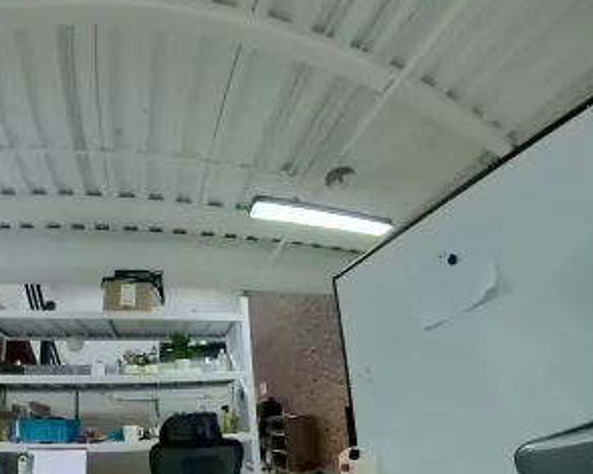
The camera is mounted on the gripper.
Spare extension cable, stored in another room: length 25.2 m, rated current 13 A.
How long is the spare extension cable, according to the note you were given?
The spare extension cable is 25.2 m long.
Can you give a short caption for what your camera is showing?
Workshop with a whiteboard and white shelves
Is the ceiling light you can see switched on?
Yes, it's on.
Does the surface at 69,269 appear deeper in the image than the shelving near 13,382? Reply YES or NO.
YES
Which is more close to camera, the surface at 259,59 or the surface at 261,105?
That's the surface at 259,59.
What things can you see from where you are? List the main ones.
Ceiling light, whiteboard, paper, shelves, cardboard box, plants, blue bin, mug, black chair
